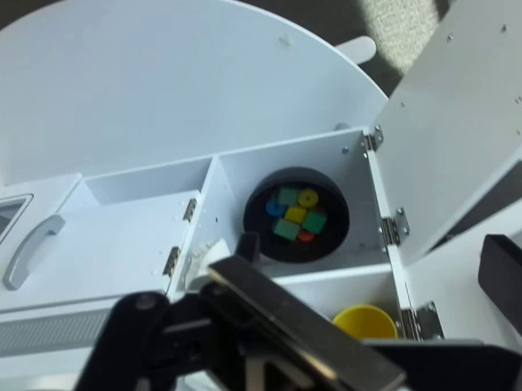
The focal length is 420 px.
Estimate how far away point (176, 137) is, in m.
0.729
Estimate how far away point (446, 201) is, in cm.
39.9
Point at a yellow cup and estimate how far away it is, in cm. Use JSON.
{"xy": [363, 321], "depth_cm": 43.8}
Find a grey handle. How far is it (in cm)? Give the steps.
Location: (51, 224)
Endpoints: (5, 286), (56, 214)
Span in pixels = √((56 - 5)² + (286 - 214)²) = 88 px
Actual span ≈ 12.1 cm
Distance = focal length · actual span / span in pixels = 420 · 12.1 / 88 = 57.8 cm
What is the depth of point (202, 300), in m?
0.107
